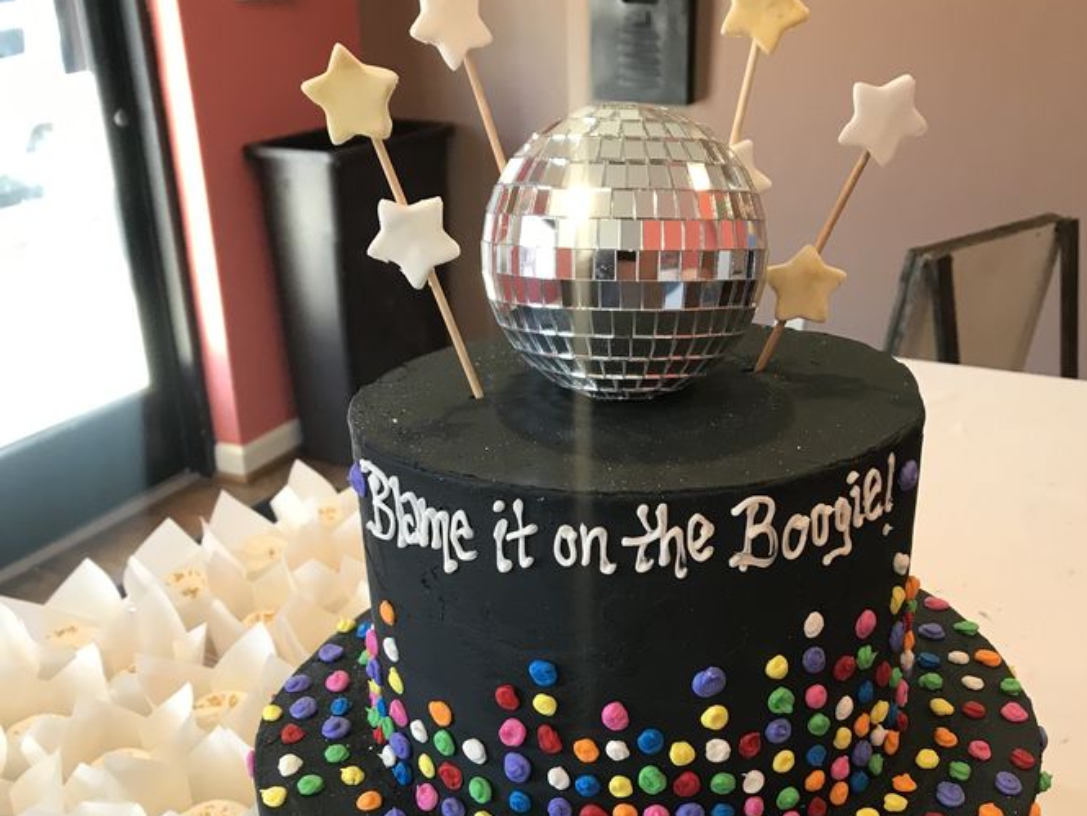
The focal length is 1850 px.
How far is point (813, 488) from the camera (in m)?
0.566
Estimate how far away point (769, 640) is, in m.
0.584
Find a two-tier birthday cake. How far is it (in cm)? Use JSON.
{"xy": [648, 762], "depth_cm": 59.3}
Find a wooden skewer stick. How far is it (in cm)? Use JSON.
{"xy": [433, 277], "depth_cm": 61.8}
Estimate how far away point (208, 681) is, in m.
0.907
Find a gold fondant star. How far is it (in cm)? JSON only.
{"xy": [353, 97], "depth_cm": 58.5}
